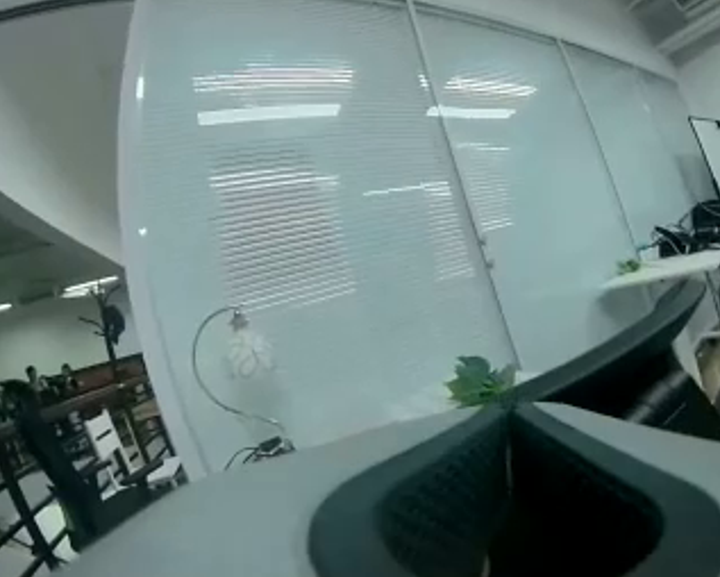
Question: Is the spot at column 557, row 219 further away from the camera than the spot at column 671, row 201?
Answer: Nope

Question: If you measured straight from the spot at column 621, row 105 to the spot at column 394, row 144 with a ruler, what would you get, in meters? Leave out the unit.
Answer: 1.77

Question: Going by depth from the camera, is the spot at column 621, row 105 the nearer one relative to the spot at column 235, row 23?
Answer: Nope

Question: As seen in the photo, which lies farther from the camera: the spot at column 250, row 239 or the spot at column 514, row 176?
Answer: spot at column 514, row 176

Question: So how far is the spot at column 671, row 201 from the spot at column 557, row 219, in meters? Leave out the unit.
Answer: 1.33

